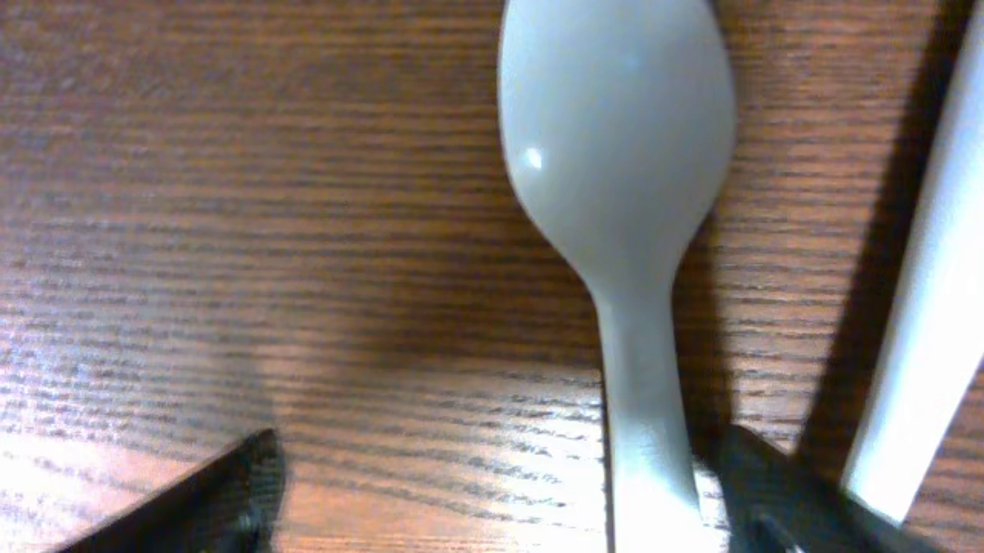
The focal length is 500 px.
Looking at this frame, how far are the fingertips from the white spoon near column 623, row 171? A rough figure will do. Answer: ~6 centimetres
